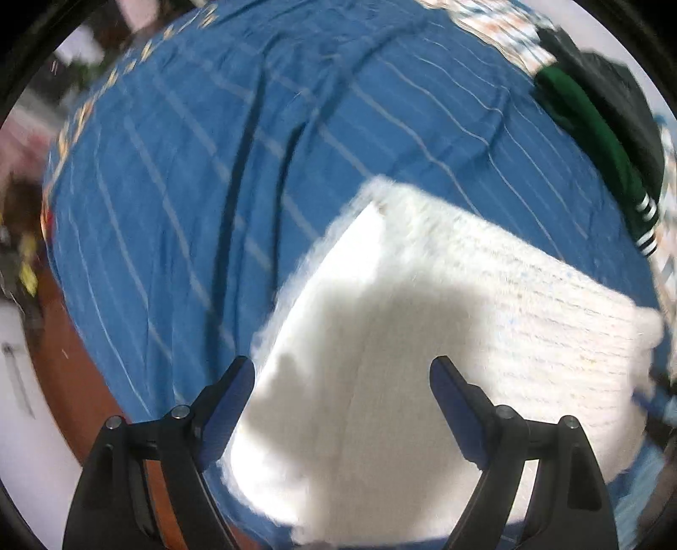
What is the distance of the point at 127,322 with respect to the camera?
5.67 inches

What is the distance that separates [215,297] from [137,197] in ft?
0.440

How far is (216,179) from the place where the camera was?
17.0 centimetres

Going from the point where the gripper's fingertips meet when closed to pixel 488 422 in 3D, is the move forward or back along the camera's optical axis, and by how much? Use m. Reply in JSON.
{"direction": "back", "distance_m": 0.069}

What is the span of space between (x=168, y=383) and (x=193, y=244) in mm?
100

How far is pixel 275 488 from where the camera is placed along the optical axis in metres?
0.133

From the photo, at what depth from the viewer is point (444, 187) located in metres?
0.160

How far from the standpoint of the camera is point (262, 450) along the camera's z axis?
13.8cm

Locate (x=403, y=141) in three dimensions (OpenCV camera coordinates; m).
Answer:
(0.051, -0.115, 0.178)

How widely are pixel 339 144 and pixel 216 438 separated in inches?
7.94

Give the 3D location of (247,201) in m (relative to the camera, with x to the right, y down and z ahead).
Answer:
(-0.066, -0.061, 0.169)

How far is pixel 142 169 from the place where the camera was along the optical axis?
0.175 meters

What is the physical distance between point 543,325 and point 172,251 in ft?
0.920

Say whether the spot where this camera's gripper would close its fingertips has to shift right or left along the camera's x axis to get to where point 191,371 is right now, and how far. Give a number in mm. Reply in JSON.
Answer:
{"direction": "left", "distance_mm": 96}

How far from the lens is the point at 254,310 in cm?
15.5

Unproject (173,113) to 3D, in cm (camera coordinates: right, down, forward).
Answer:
(-17.2, -17.8, 17.9)

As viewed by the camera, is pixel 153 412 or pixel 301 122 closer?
pixel 153 412

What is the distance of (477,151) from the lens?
6.44 inches

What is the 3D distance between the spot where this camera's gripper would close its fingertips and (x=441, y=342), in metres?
0.066

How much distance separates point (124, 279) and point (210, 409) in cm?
15.6

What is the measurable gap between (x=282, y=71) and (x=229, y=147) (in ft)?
0.334

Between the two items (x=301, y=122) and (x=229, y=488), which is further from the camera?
(x=301, y=122)

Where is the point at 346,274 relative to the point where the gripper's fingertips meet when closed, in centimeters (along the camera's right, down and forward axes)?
(0.4, -4.2, 2.5)

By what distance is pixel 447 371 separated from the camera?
9.3 centimetres

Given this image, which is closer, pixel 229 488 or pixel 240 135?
pixel 229 488
